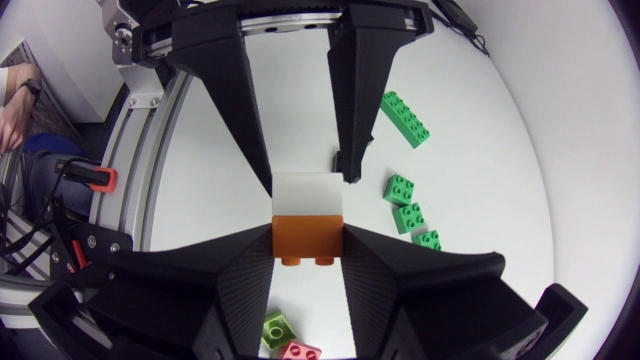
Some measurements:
### distance from the spot at (492, 68) to the spot at (408, 24), in cm?
78.9 centimeters

### Compute the depth of the spot at (211, 231) in camera coordinates. [cm]
22.8 centimeters

### Which is farther out, the spot at (408, 24) or the spot at (379, 156)?
The spot at (379, 156)

### Estimate the camera's range to the spot at (492, 68). [cm]
55.7 centimeters

### Roughly how far is the spot at (335, 235) from the spot at (211, 231) in the actual scene, in cm?
18.3 centimeters

### In terms of distance to the camera, which is greater: the spot at (135, 111) or the spot at (335, 235)?
The spot at (135, 111)

### The spot at (141, 119): less than 40 centimeters from camera?
Yes

### How far are the spot at (135, 111) and the spot at (141, 119) from each other, in cm?
2.1 centimeters

